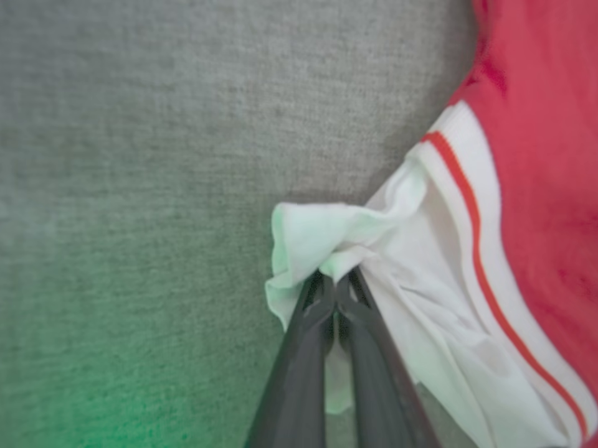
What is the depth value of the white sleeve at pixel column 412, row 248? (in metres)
0.09
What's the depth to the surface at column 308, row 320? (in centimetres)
7
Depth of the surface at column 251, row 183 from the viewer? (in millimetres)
77
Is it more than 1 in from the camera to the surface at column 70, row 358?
Yes.
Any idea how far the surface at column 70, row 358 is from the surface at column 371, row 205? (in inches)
3
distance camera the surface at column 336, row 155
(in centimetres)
8
